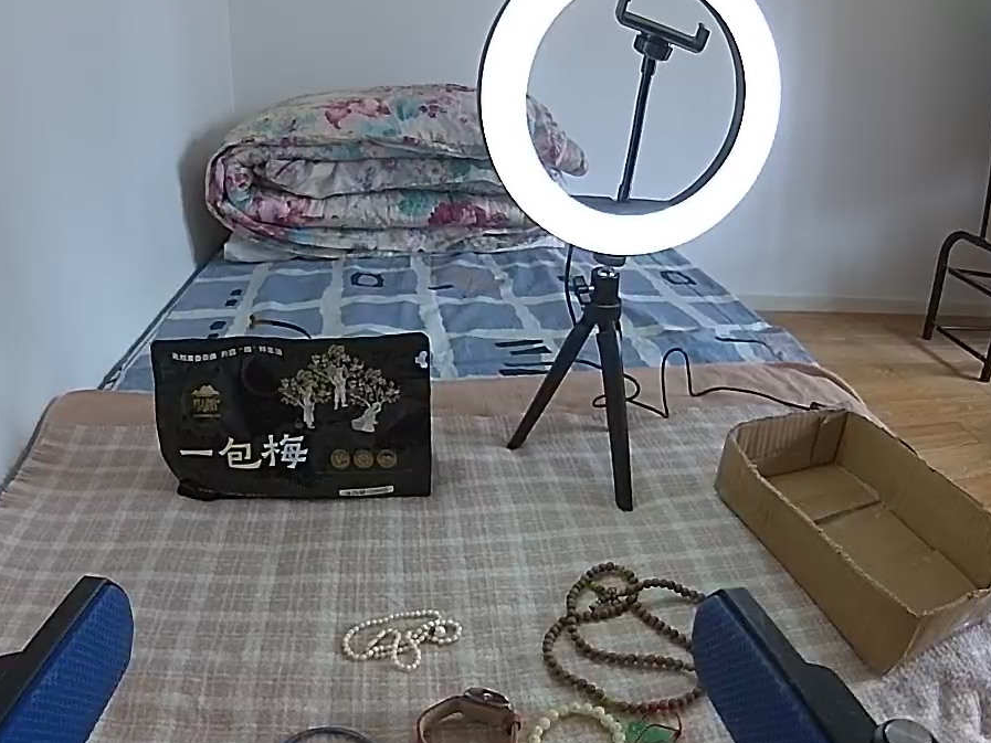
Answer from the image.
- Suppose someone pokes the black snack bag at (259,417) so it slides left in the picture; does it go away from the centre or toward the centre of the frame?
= away from the centre
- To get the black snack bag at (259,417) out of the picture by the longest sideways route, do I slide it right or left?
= right
